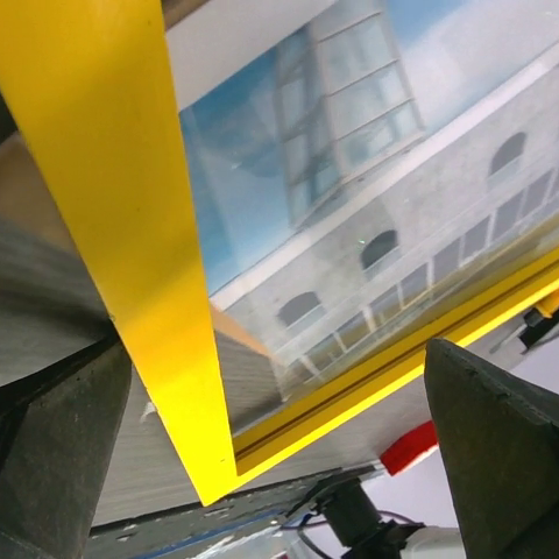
Query: gap between jaw tips and the yellow frame bar near column 75, row 52? (in millimetres) Format: JSON
Result: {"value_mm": 101}
